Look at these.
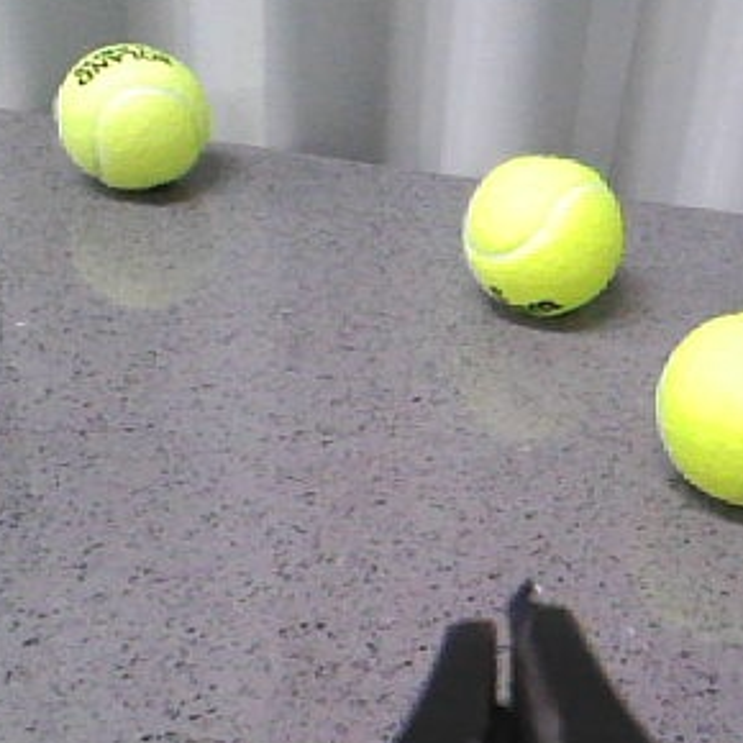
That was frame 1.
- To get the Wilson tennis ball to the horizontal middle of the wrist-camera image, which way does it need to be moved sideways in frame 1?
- Left
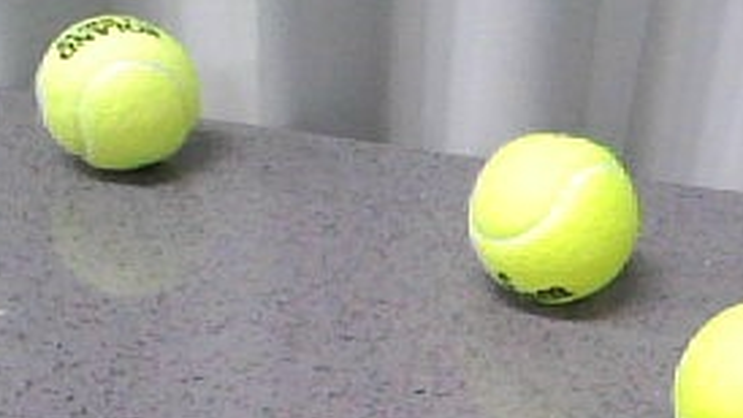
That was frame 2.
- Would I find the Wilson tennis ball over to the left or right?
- Right
